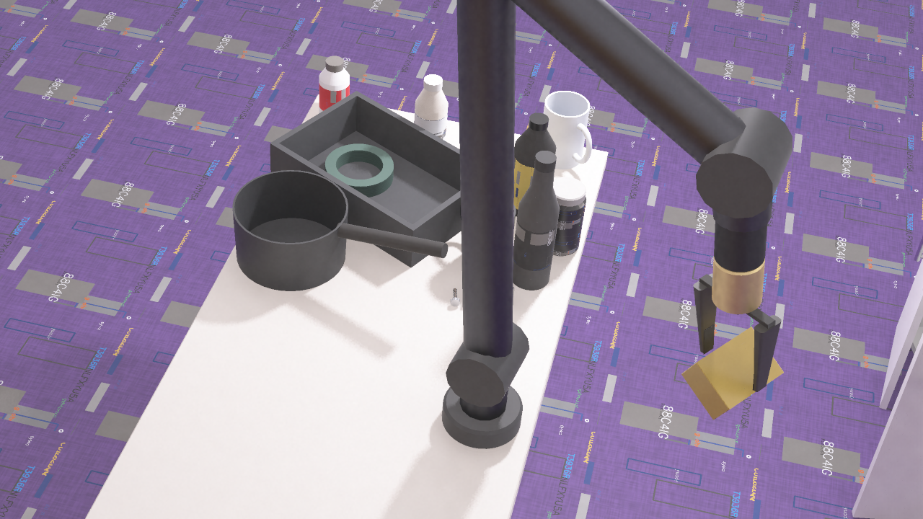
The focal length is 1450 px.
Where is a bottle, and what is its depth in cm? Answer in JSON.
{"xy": [333, 83], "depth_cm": 240.6}
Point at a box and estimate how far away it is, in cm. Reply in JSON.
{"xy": [727, 375], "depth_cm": 171.2}
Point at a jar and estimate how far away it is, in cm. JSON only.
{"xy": [569, 214], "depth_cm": 217.4}
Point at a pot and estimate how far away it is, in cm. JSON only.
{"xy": [302, 219], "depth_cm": 225.5}
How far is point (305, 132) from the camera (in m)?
2.321
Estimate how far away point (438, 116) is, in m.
2.322
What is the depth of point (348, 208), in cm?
222.5
